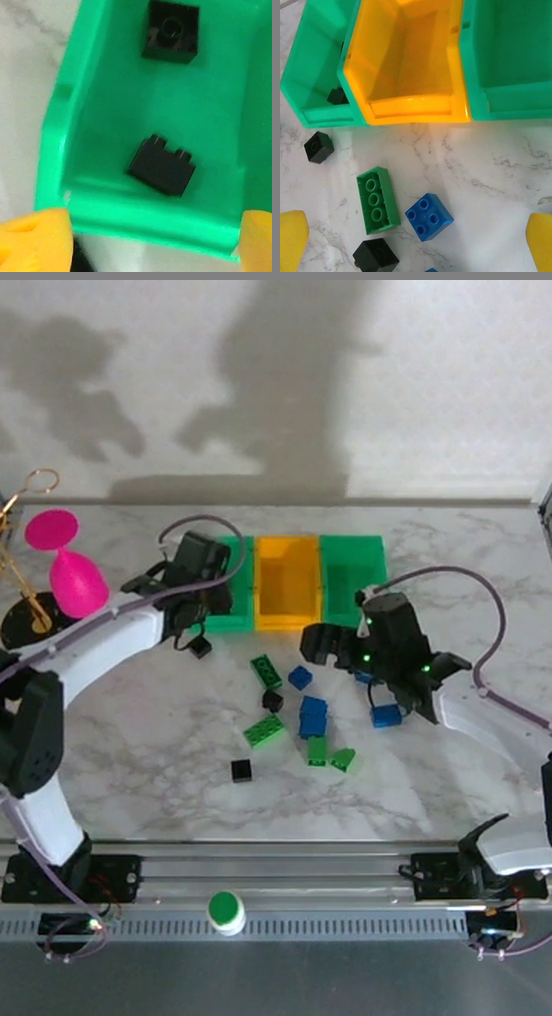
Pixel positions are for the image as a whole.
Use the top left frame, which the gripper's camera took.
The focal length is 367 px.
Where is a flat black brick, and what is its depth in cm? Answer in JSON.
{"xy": [160, 165], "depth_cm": 19.2}
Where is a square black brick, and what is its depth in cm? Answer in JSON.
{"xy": [172, 32], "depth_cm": 22.4}
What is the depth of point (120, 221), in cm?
17.9
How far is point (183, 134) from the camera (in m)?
0.231
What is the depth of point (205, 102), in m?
0.238
